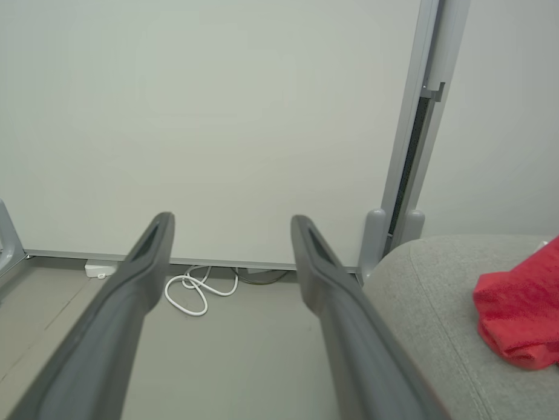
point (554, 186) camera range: 66 centimeters.
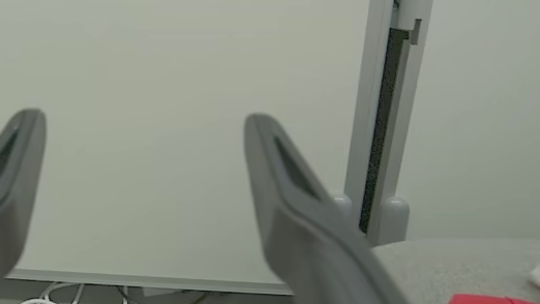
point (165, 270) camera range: 81 centimeters.
